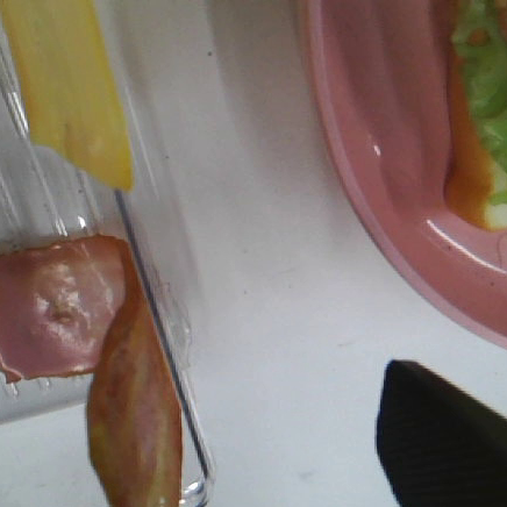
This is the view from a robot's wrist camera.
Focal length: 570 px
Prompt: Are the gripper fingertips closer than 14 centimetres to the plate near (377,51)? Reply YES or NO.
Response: YES

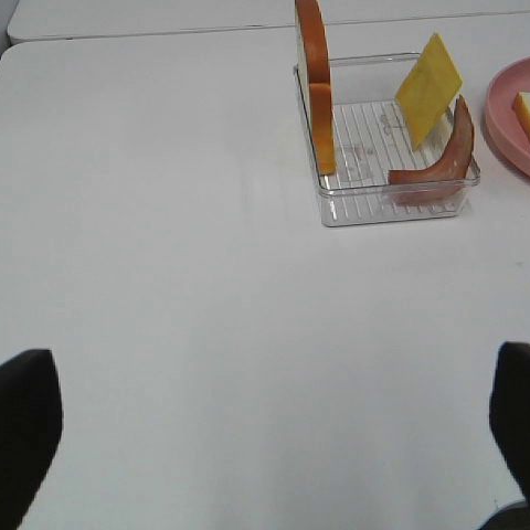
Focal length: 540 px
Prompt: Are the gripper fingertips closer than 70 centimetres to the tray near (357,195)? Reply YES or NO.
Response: YES

